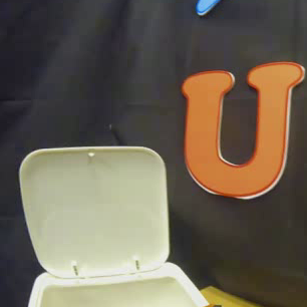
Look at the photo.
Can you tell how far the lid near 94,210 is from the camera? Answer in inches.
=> In camera coordinates, the lid near 94,210 has a depth of 16.9 in.
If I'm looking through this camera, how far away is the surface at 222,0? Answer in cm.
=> The z-distance from the camera to the surface at 222,0 is 64.8 cm.
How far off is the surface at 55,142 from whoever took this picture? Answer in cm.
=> The distance between the lens and the surface at 55,142 is 85.7 cm.
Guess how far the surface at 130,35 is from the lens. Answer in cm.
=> The surface at 130,35 lies at roughly 86.5 cm from the camera.
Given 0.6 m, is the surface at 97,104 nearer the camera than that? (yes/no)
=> no
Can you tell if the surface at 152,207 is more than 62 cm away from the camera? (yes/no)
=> no
